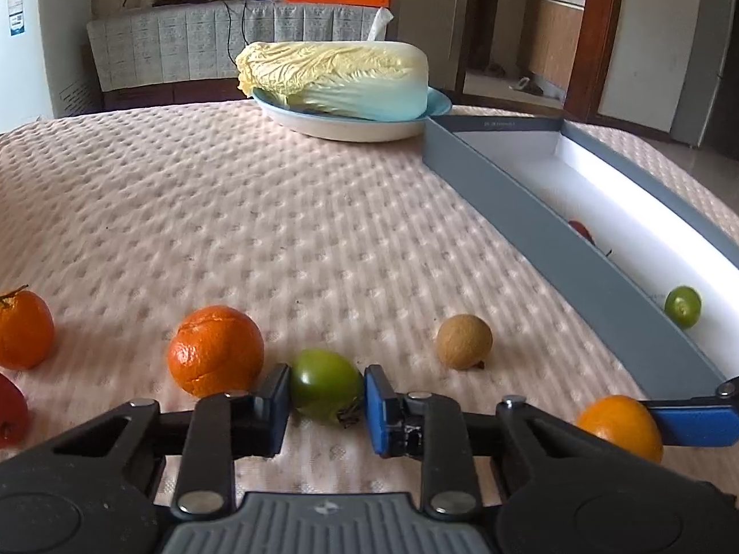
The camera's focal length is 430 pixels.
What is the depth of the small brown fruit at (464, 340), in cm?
19.5
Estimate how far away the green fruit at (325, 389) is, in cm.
15.4
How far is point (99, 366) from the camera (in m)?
0.175
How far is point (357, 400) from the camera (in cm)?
14.6
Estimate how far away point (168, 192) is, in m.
0.299
